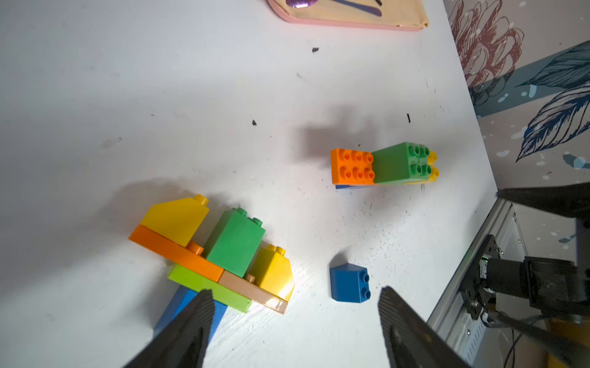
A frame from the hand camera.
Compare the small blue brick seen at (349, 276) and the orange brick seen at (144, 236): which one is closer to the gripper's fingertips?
The orange brick
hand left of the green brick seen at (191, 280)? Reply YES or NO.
NO
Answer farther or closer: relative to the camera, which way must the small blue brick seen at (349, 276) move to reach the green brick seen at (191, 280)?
Closer
